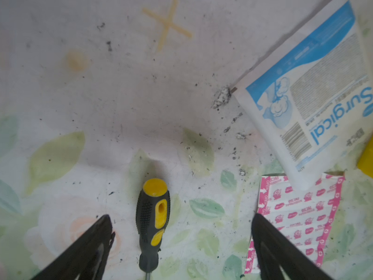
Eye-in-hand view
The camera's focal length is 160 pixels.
Input: I want the depth gap: how far behind pixel (197,124) is pixel (200,231)? No need to be exact.
Output: 33 millimeters
Input: Depth to the handle at (153,218), please. No need to be exact.
Output: 114 millimeters
Input: How far away from the viewer does pixel (226,159) sit? No need to be exact.
Output: 134 millimeters
Input: Compared with pixel (110,212), is pixel (52,117) farther from the camera? (Y/N)
Output: N
Input: Now find how far the handle at (153,218) is from pixel (200,231). No need to be exact.
Output: 63 millimeters
Input: I'm checking: pixel (245,167) further than 60 millimeters from the camera? (Y/N)
Output: Y
Input: Estimate the real-world distance between pixel (245,167) and pixel (52,117). No need to be exact.
Output: 152 millimeters
Input: I'd like the distance from the camera to pixel (226,134). No need to be exact.
Output: 127 millimeters
